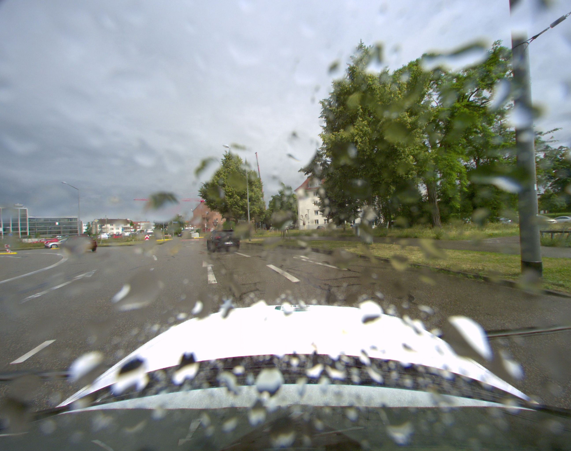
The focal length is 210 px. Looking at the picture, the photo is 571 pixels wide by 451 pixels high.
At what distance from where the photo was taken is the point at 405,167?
31.6ft

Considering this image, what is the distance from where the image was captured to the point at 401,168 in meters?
9.94

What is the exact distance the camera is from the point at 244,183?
25.4 m

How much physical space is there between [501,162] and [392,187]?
1576cm

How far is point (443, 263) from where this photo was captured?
689cm

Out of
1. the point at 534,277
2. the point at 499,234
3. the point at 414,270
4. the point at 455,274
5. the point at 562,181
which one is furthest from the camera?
the point at 562,181

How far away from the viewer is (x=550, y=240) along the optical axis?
10448mm

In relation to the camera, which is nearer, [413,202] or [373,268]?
[373,268]

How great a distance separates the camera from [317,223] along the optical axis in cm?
6207

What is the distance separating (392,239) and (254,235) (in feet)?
79.0

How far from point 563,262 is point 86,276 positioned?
51.9 ft

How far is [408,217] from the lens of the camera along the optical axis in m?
27.6

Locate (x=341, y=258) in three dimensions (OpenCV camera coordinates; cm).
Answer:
(234, 154, 969)

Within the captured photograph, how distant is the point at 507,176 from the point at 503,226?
19.0 feet

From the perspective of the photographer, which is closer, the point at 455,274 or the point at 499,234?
the point at 455,274

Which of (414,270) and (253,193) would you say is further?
(253,193)

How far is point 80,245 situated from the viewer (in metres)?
18.0

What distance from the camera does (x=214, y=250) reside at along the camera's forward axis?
13535 mm

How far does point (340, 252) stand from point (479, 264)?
557 centimetres

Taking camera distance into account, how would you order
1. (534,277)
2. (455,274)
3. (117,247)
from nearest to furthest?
(534,277), (455,274), (117,247)

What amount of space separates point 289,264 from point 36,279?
904 centimetres

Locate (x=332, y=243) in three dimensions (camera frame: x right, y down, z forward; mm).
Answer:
(3246, 1441, 16302)

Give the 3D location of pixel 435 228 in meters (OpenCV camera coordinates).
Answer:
(11.67, 0.35, 17.06)
